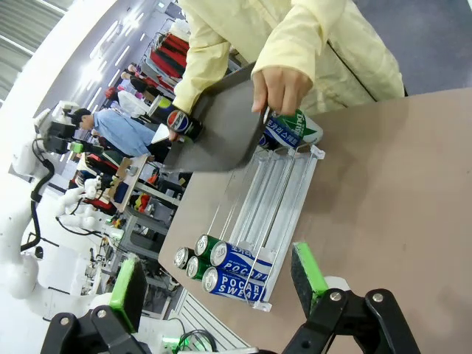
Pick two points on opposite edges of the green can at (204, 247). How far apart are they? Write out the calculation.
Real size ≈ 5.2 cm
Endpoints: (200, 257), (210, 236)
Size in the image = √((210 − 200)² + (257 − 236)²) = 23 px
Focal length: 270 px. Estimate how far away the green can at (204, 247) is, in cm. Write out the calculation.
Distance from the camera = focal length × real size ÷ size in the image = 270 × 5.2 ÷ 23 = 61.0 cm
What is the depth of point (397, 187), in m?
0.415
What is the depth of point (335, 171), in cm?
55.0
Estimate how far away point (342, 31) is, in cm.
47.1
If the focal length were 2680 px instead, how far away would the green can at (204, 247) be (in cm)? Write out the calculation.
Distance from the camera = focal length × real size ÷ size in the image = 2680 × 5.2 ÷ 23 = 605.9 cm
